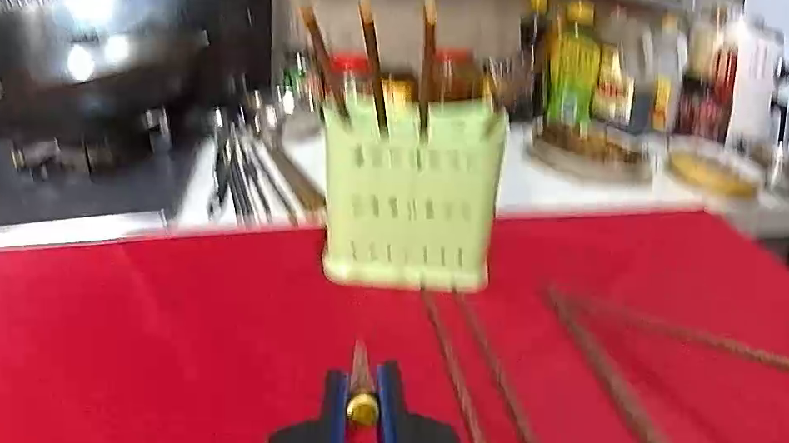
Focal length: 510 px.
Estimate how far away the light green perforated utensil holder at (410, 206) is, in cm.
40.1
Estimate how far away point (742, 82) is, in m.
0.738
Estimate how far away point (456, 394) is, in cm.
31.8
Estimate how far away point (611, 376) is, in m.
0.323
